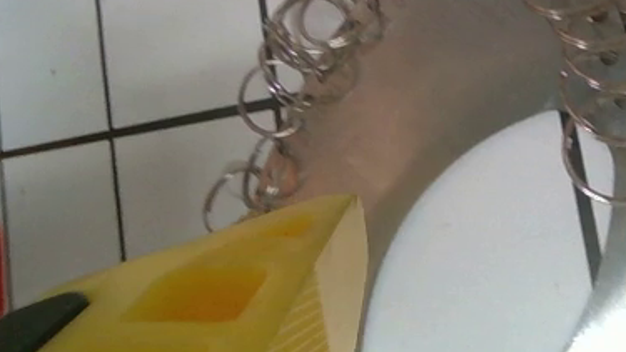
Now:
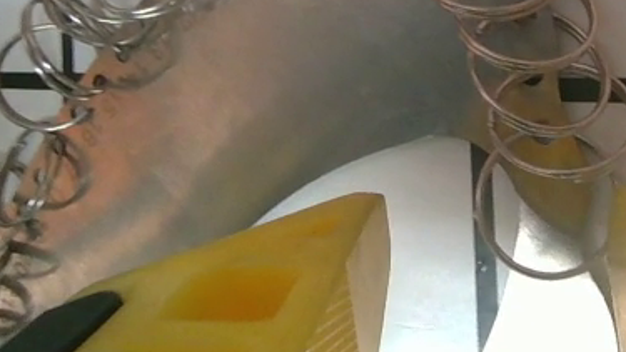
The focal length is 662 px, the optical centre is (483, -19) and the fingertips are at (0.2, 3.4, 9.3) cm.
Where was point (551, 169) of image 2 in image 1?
out of view
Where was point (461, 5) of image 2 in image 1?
[553, 12]
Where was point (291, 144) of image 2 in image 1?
[444, 130]
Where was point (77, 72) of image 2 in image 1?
[293, 92]
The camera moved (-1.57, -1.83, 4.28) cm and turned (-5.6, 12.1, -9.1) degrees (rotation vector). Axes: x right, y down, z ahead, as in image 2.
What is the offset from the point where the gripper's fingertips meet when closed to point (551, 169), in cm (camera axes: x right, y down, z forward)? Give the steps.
In image 1: out of view, so can't triangulate
Estimated depth ≈ 10.6 cm
Right of the camera = (x − centre x) × depth ÷ focal length = (551 − 483) × 10.6 ÷ 662 = 1.1 cm
Down from the camera = (y − centre y) × depth ÷ focal length = (169 − (-19)) × 10.6 ÷ 662 = 3.0 cm
Offset = (right, down, depth) − fingertips = (1.1, 3.0, 10.6) − (0.2, 3.4, 9.3) = (0.9, -0.4, 1.3) cm
Would closing now pinch that exact spot? maybe
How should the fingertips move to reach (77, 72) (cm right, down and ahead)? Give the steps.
In image 1: (293, 92)
Lens distortion: small
Corrected for the turn = (293, 92) rotated by (5.6, -12.1, 9.1) degrees = (121, -12)
Shift in y = -12 − 72 = -84 px
Pixels from centre = -12 − (-19) = 7 px
Depth = (focal length × move down − pixels from centre × move ahead) ÷ shift = (662 × (-1.83) − 7 × 4.28) ÷ (-84) = (-1211.46 − 29.96) ÷ (-84) = -1241.42 ÷ (-84) = 14.8 cm
Right of the camera = (x − centre x) × depth ÷ focal length = (77 − 483) × 14.8 ÷ 662 = -9.1 cm
Down from the camera = (y − centre y) × depth ÷ focal length = (72 − (-19)) × 14.8 ÷ 662 = 2.0 cm
Offset = (right, down, depth) − fingertips = (-9.1, 2.0, 14.8) − (0.2, 3.4, 9.3) = (-9.3, -1.4, 5.5) cm
Would closing now pinch that exact spot? no
